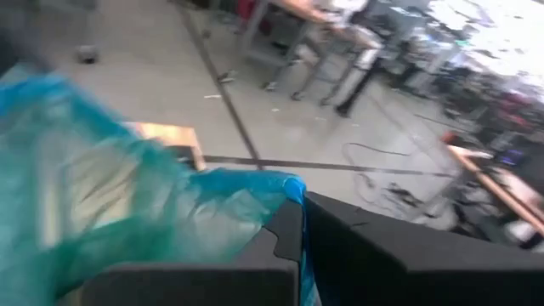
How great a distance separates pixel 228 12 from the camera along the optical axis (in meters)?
4.183

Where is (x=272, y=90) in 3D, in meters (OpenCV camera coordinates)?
(-0.009, -0.817, 3.511)

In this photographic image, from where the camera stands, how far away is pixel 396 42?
202.77 inches

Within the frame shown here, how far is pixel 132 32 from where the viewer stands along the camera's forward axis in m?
2.917

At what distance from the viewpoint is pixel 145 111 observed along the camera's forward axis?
81.98 inches

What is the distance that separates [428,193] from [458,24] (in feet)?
10.558

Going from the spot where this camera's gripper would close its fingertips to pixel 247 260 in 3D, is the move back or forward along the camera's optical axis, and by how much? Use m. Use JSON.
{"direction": "back", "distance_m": 0.050}

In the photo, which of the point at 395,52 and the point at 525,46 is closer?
the point at 525,46

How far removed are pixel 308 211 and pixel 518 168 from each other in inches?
119.69

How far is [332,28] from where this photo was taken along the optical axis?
123.78 inches

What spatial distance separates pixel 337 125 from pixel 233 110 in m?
1.526

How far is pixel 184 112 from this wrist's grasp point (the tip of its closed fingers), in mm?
2348

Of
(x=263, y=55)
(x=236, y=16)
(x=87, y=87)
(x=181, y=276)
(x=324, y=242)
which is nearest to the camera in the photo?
(x=181, y=276)

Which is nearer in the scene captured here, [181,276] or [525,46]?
[181,276]

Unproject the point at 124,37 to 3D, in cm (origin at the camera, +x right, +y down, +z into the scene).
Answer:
(-150.6, -118.4, 276.6)

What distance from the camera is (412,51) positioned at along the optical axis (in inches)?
201.72

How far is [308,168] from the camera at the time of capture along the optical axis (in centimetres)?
253.9

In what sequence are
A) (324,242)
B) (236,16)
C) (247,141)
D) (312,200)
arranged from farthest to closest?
(236,16)
(247,141)
(312,200)
(324,242)

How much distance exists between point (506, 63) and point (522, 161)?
9.835 ft

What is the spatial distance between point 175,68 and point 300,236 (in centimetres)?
303.0

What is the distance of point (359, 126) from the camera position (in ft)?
12.985

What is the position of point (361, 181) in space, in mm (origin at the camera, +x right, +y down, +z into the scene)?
(905, 274, 2811)

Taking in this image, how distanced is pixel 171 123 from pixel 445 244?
88.04 inches

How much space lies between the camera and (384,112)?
4935 millimetres

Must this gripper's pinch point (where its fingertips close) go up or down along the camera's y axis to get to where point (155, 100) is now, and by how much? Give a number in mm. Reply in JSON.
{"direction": "up", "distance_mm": 460}

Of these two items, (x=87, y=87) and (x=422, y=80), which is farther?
(x=422, y=80)

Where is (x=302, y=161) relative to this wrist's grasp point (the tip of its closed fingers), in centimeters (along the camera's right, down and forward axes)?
(26.3, 4.2, 248.3)
